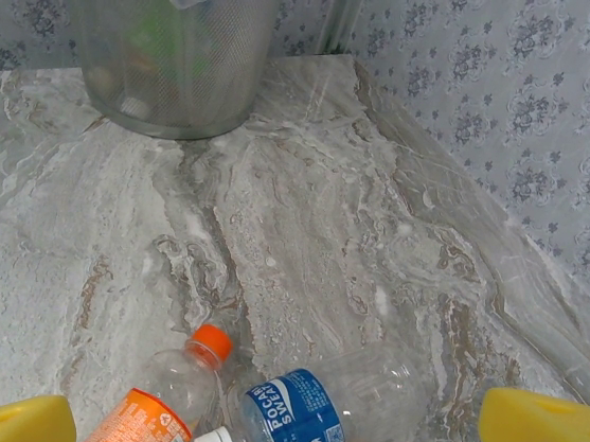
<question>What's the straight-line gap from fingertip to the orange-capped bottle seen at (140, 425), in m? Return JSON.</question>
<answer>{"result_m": 0.173}</answer>
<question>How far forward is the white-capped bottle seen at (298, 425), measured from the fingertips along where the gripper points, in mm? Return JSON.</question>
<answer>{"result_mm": 116}</answer>
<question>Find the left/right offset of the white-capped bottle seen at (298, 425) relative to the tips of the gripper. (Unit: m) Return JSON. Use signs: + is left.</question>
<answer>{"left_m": -0.015}</answer>
